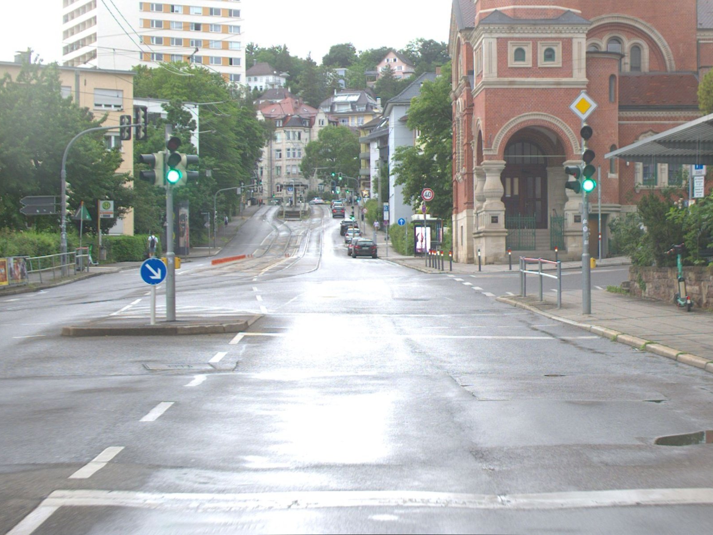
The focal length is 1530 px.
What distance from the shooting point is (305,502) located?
859 cm

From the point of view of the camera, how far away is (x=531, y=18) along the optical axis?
6665 cm

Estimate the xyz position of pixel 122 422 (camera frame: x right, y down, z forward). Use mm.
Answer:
(-1891, 1242, 12385)

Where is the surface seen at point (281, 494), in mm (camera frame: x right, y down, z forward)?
(-434, 1301, 8814)

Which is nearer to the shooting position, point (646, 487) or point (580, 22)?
point (646, 487)

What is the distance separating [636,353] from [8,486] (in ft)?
39.5

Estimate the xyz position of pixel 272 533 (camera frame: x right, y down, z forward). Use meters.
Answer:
(-0.42, 1.32, 7.64)

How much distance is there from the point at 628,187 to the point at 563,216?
3449 millimetres

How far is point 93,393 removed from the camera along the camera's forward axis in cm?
1480

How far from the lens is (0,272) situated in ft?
159

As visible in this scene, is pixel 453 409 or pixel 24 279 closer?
pixel 453 409

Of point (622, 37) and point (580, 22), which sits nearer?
point (580, 22)

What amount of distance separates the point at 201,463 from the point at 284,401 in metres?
3.97

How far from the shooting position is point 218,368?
1731cm

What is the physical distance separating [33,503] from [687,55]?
229ft

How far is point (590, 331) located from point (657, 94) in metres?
49.1

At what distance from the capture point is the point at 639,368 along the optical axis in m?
17.6

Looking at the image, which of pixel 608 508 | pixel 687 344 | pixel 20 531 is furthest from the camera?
pixel 687 344

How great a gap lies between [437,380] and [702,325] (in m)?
8.88

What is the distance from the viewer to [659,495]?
8.74 meters

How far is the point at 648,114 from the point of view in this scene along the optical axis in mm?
70772

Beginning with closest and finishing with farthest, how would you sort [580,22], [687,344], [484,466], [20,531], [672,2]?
[20,531], [484,466], [687,344], [580,22], [672,2]

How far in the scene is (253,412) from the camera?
13.1 m
